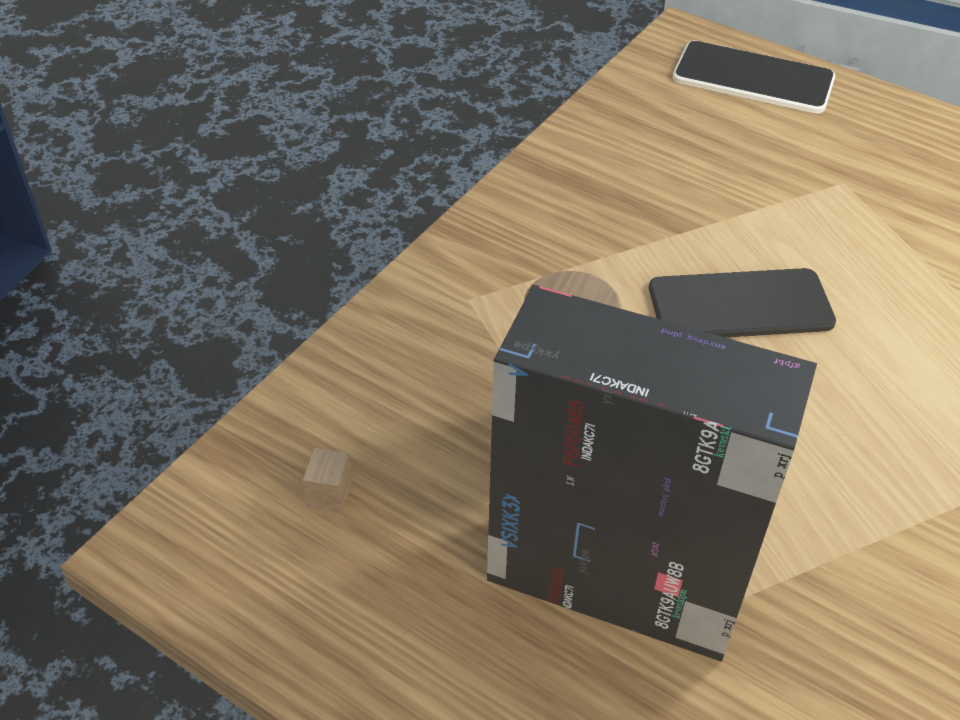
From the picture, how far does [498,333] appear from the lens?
36.10 inches

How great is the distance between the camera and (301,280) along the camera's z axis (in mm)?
1876

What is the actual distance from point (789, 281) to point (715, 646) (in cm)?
35.2

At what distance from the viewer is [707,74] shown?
1149mm

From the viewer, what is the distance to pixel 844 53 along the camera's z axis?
73.36 inches

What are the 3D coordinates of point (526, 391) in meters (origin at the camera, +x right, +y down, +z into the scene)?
(0.025, 0.017, 0.613)

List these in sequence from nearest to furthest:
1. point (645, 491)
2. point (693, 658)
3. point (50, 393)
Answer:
point (645, 491), point (693, 658), point (50, 393)

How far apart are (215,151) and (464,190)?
463 mm

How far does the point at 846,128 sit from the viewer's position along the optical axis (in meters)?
1.106

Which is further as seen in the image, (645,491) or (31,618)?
(31,618)

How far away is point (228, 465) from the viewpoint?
826 mm

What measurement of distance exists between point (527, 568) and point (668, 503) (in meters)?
0.135

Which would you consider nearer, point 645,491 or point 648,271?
point 645,491

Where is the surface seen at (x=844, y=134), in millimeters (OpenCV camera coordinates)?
(345, -213, 1099)

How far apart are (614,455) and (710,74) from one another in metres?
0.643

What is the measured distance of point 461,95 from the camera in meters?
2.227

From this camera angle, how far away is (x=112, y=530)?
788 mm
